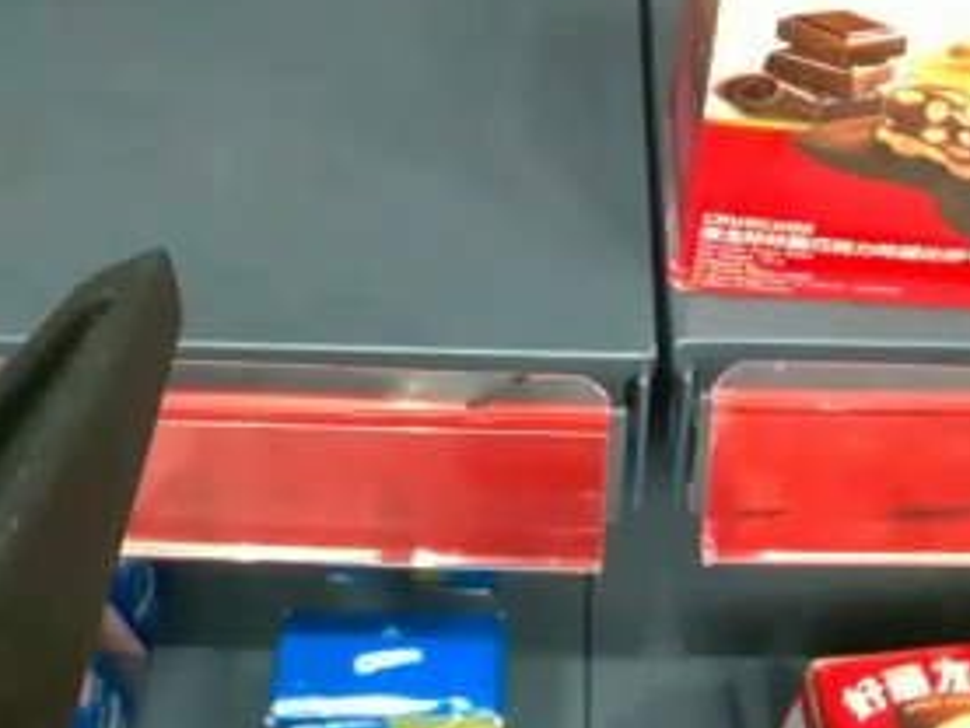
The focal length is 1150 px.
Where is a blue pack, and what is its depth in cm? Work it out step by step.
Position in the image: (390, 677)
Edges: (271, 707), (502, 707)
Span in pixels = 502 − 271 = 231 px
Actual span ≈ 9.6 cm
Depth = focal length × actual span / span in pixels = 1150 × 9.6 / 231 = 47.8 cm
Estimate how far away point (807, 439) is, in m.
0.23
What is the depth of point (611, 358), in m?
0.23
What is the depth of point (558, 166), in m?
0.26
